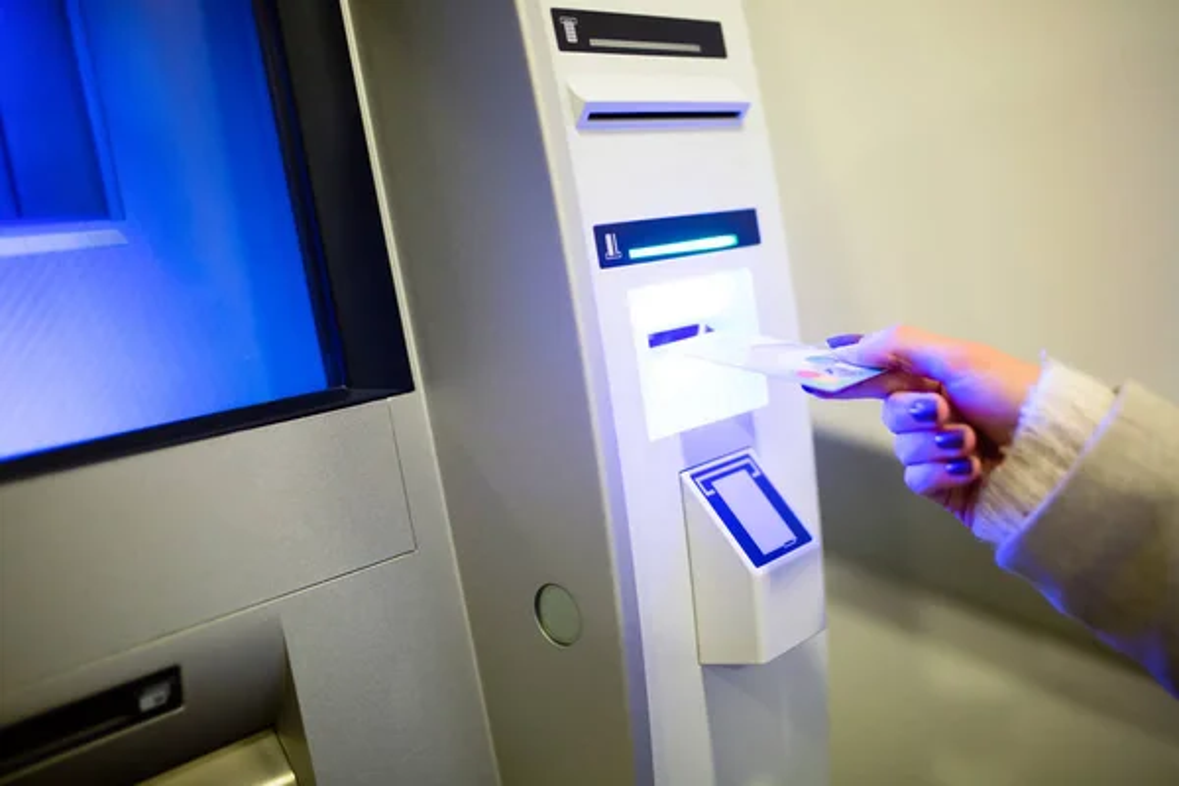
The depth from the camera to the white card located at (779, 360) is 449 mm.
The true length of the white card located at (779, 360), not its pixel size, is 78 mm.
